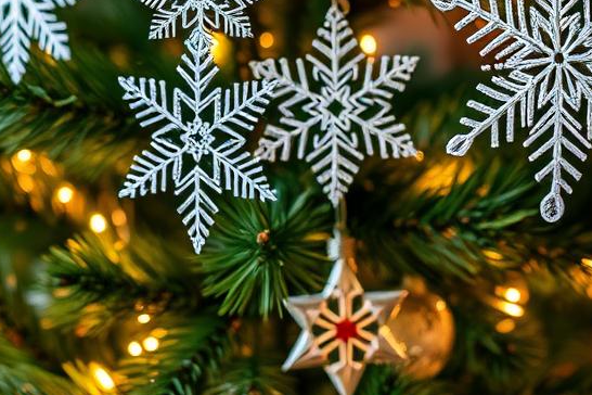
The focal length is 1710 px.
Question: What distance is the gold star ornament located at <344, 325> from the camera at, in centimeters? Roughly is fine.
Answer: 78

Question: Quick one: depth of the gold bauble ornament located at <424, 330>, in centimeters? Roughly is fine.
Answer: 86

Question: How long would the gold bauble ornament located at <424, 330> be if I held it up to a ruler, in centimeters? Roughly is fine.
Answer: 5

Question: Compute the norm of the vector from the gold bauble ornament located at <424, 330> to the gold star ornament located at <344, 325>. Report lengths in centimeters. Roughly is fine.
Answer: 9

